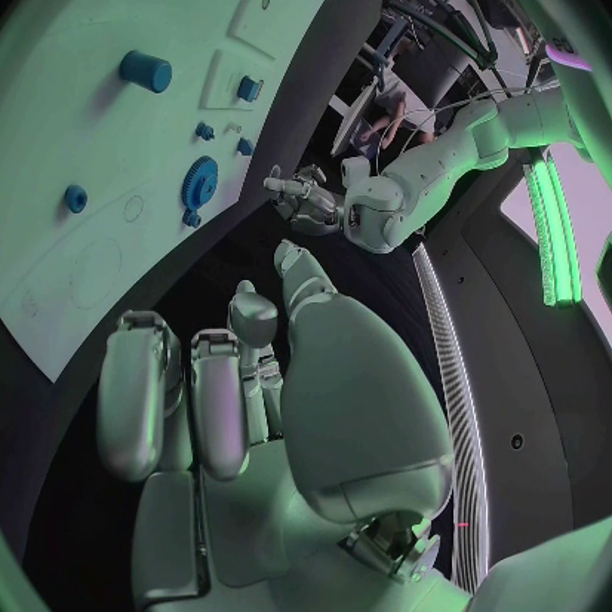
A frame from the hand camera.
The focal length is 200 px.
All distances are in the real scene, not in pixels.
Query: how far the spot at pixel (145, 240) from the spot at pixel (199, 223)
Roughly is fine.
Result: The vector from the spot at pixel (145, 240) to the spot at pixel (199, 223) has a length of 8cm.
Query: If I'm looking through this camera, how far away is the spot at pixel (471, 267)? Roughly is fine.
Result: In camera coordinates, the spot at pixel (471, 267) has a depth of 169cm.
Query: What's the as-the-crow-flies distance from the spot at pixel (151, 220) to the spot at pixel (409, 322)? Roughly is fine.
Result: In the real scene, the spot at pixel (151, 220) and the spot at pixel (409, 322) are separated by 181cm, point to point.
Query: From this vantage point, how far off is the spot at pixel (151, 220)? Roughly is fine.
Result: In this image, the depth of the spot at pixel (151, 220) is roughly 18cm.
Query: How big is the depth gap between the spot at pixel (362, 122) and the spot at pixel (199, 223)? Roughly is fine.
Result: Taking the spot at pixel (199, 223) as the reference, the spot at pixel (362, 122) is farther away by 128cm.
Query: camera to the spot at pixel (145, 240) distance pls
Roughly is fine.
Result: From the viewpoint of this photo, the spot at pixel (145, 240) is 18cm away.
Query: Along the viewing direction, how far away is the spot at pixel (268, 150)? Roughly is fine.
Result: In camera coordinates, the spot at pixel (268, 150) has a depth of 39cm.
